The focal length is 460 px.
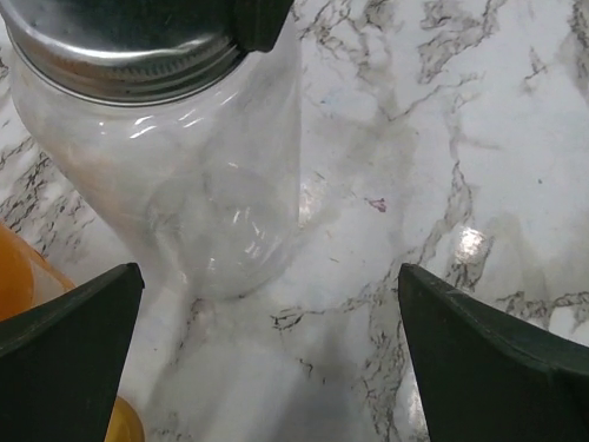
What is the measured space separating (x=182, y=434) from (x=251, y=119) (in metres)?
0.127

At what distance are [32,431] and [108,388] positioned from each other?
1.47 inches

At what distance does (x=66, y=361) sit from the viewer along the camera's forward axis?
101 millimetres

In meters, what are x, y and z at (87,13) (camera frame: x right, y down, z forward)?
(-0.037, -0.037, 0.082)

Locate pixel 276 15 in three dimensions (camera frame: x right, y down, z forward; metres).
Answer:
(-0.003, -0.039, 0.087)

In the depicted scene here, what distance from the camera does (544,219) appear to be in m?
0.218

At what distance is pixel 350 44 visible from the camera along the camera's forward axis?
10.21 inches

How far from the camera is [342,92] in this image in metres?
0.245

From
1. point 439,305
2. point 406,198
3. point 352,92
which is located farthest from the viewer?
point 352,92

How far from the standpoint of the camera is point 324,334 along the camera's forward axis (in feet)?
0.626

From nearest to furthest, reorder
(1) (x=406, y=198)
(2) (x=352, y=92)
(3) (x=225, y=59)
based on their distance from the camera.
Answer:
(3) (x=225, y=59) < (1) (x=406, y=198) < (2) (x=352, y=92)

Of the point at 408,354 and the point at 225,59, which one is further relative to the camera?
the point at 408,354

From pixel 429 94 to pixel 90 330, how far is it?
0.671 ft

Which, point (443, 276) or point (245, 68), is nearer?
point (245, 68)

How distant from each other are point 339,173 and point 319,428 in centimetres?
11.3

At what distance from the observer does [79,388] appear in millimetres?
107

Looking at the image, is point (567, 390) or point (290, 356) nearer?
point (567, 390)

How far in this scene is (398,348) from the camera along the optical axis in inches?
7.47

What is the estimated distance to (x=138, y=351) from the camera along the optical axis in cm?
18.4

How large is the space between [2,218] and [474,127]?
23.2 cm

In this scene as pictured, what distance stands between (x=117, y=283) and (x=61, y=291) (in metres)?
0.042

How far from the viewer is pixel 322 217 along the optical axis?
0.213 m

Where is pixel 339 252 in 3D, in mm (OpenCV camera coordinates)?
(20, 14, 206)
